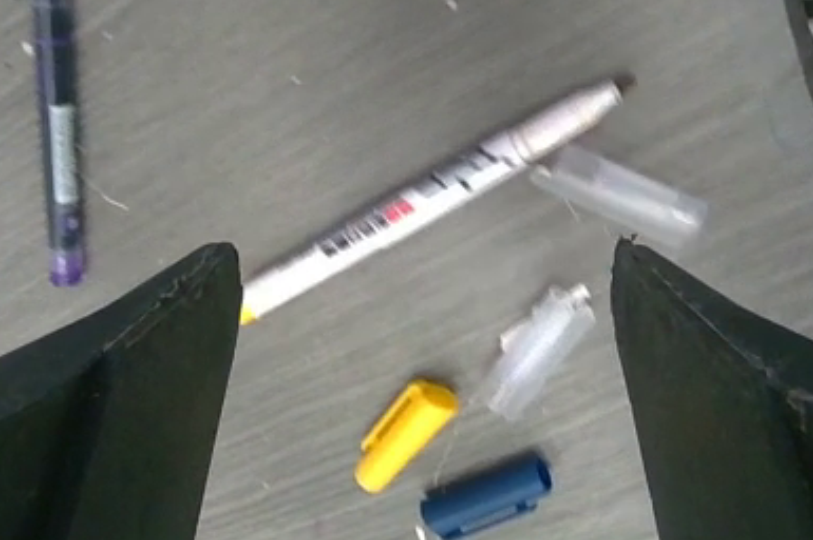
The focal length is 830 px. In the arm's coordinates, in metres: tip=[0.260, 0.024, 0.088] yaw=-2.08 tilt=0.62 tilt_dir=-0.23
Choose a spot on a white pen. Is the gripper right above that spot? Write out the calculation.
White pen: at (509, 152)
Where the gripper would land: (475, 151)
Gap right in the image ~ 0.009 m
Gap up in the image ~ 0.000 m
Image right, in the arm's axes = (cos(yaw), sin(yaw)) = (cos(-2.08), sin(-2.08)) = (-0.487, -0.873)
Image up, in the arm's axes = (-sin(yaw), cos(yaw)) = (0.873, -0.487)
Move = gap right * image right + gap up * image up = 0.009 * (-0.487, -0.873) + 0.000 * (0.873, -0.487) = (-0.004, -0.008) m
New position = tip + move = (0.260, 0.024) + (-0.004, -0.008) = (0.256, 0.016) m
Distance to move = sqrt((-0.004)**2 + (-0.008)**2) = 0.009 m
Lined up (within 0.02 m)? 0.009 < 0.02, so yes
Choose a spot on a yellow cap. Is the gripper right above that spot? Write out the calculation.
Yellow cap: at (425, 406)
Where the gripper would land: (475, 151)
Gap right in the image ~ -0.014 m
Gap up in the image ~ -0.076 m
Image right, in the arm's axes = (cos(yaw), sin(yaw)) = (cos(-2.08), sin(-2.08)) = (-0.487, -0.873)
Image up, in the arm's axes = (-sin(yaw), cos(yaw)) = (0.873, -0.487)
Move = gap right * image right + gap up * image up = -0.014 * (-0.487, -0.873) + (-0.076) * (0.873, -0.487) = (-0.060, 0.049) m
New position = tip + move = (0.260, 0.024) + (-0.060, 0.049) = (0.200, 0.073) m
Distance to move = sqrt((-0.060)**2 + 0.049**2) = 0.077 m
Lined up (within 0.02 m)? 0.077 >= 0.02, so no
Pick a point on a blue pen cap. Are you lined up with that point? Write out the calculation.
Blue pen cap: at (471, 505)
Where the gripper would land: (475, 151)
Gap right in the image ~ 0.000 m
Gap up in the image ~ -0.112 m
Image right, in the arm's axes = (cos(yaw), sin(yaw)) = (cos(-2.08), sin(-2.08)) = (-0.487, -0.873)
Image up, in the arm's axes = (-sin(yaw), cos(yaw)) = (0.873, -0.487)
Move = gap right * image right + gap up * image up = 0.000 * (-0.487, -0.873) + (-0.112) * (0.873, -0.487) = (-0.098, 0.055) m
New position = tip + move = (0.260, 0.024) + (-0.098, 0.055) = (0.162, 0.079) m
Distance to move = sqrt((-0.098)**2 + 0.055**2) = 0.112 m
Lined up (within 0.02 m)? 0.112 >= 0.02, so no
